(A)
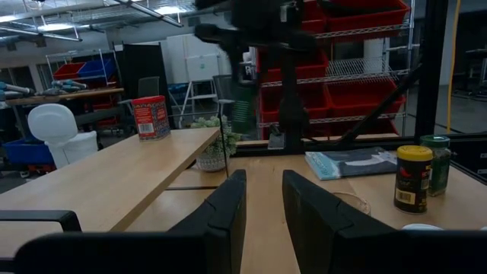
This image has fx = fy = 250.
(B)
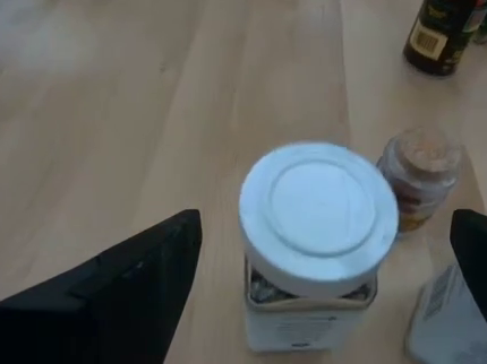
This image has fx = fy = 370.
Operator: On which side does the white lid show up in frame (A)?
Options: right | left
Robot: left
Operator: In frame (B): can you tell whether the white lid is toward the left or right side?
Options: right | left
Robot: right
